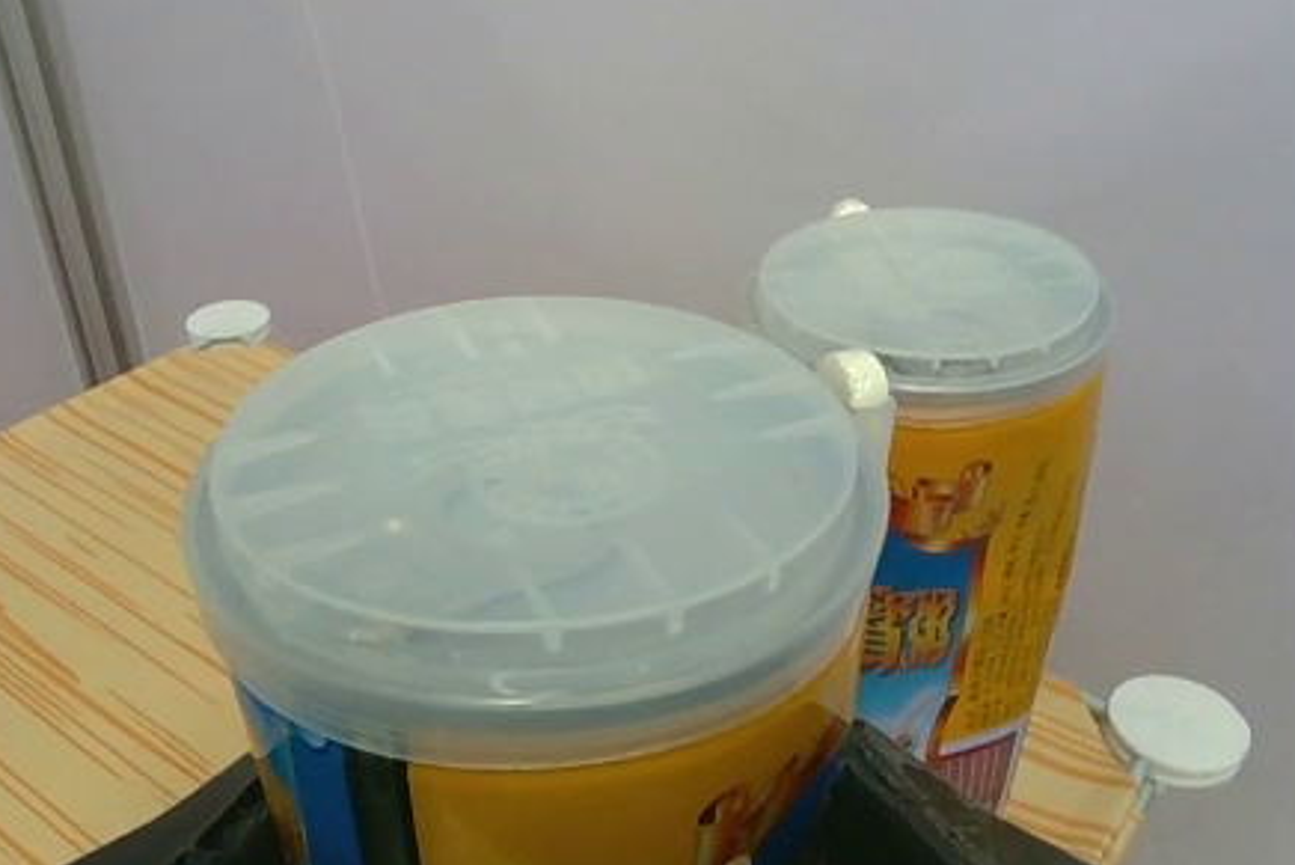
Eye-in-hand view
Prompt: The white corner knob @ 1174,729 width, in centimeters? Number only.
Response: 3.7

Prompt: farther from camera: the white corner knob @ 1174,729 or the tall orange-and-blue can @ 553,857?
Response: white corner knob

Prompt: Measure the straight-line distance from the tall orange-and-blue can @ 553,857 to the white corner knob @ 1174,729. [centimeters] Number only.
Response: 25.8

